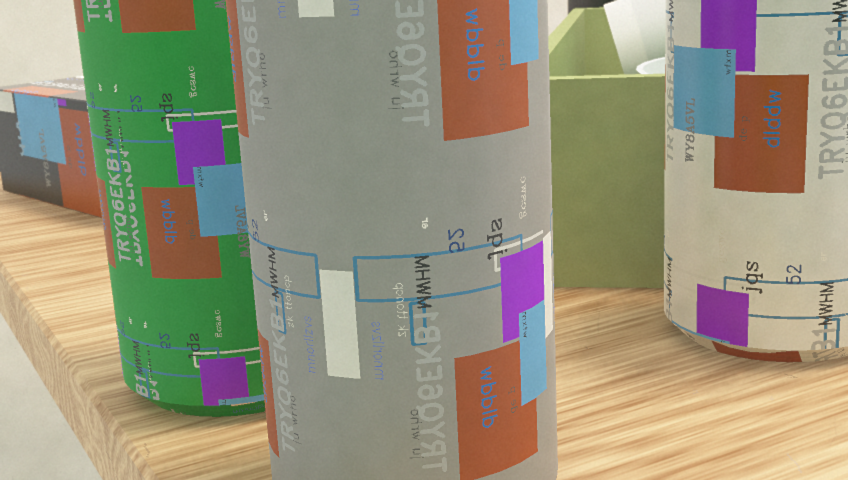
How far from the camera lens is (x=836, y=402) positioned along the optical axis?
0.290 meters

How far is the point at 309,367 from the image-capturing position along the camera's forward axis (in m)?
0.219

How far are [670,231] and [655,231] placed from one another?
5.1cm

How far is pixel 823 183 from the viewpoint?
11.71 inches

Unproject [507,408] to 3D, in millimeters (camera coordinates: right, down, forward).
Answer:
(17, 34, 223)

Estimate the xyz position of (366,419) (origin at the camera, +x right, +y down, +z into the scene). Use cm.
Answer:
(-1.1, 3.6, 21.7)

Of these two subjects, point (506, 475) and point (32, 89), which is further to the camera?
point (32, 89)

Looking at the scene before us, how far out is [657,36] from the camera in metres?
0.614

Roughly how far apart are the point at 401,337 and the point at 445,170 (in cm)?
3.4

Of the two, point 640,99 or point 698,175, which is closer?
point 698,175

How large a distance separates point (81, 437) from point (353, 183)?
189 millimetres

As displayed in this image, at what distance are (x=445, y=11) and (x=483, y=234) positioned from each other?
4.3 centimetres

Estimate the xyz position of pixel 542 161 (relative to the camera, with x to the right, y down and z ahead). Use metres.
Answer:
(0.024, -0.016, 0.222)

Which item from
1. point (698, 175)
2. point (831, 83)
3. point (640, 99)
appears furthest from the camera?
point (640, 99)

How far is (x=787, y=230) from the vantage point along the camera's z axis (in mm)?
302

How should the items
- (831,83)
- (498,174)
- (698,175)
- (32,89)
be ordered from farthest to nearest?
(32,89) → (698,175) → (831,83) → (498,174)

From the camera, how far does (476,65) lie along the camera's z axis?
0.664ft

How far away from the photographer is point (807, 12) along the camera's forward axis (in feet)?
0.938

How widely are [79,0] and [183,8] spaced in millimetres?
33

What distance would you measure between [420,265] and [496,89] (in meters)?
0.036

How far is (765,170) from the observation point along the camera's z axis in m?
0.300

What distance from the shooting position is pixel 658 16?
61.5 cm

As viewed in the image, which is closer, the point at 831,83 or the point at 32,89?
the point at 831,83
